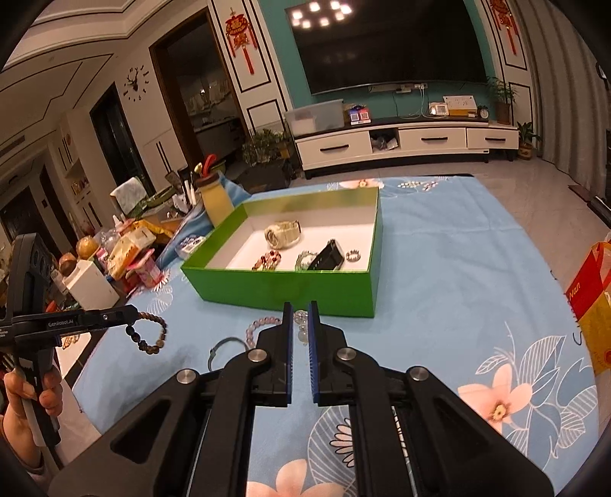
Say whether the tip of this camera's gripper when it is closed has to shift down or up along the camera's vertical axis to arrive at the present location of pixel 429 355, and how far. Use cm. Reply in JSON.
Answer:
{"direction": "down", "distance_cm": 7.3}

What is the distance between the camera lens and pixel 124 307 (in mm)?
191

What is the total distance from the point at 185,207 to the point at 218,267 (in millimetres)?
298

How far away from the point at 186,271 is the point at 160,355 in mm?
141

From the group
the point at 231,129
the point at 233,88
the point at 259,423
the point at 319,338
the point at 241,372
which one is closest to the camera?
the point at 241,372

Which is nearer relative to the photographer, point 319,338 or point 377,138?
point 319,338

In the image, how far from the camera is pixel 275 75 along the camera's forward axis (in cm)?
171.2

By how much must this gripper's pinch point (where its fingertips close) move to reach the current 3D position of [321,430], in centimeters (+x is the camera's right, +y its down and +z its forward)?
(1.7, 13.0, 3.9)

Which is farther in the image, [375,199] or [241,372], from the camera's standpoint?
[375,199]

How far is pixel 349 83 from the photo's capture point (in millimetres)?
1627

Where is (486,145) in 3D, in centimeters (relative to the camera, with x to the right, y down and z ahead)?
(155.9, -86.9, 138.7)

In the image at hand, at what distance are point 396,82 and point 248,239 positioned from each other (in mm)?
1967

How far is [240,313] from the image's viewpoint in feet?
1.054

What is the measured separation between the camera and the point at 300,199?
42.6cm

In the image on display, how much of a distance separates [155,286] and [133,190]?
1.362 ft

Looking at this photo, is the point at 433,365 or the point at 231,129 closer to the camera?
the point at 433,365

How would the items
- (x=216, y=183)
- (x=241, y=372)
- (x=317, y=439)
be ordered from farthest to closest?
(x=216, y=183)
(x=317, y=439)
(x=241, y=372)

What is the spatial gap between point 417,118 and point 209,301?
6.523 ft

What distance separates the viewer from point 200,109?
3.430 meters

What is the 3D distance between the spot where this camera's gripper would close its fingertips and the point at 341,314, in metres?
0.153

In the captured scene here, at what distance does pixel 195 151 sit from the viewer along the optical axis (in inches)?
99.58

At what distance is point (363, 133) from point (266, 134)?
0.850 m

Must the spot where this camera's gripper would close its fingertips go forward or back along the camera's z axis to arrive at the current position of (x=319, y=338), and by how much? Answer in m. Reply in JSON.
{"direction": "back", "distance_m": 0.042}

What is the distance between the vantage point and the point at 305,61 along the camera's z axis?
156.4 cm

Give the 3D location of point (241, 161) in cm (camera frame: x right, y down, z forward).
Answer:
(-99.0, -142.1, 355.2)

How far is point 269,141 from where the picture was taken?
6.379 ft

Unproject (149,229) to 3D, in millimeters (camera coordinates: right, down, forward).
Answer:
(-395, -49, 514)
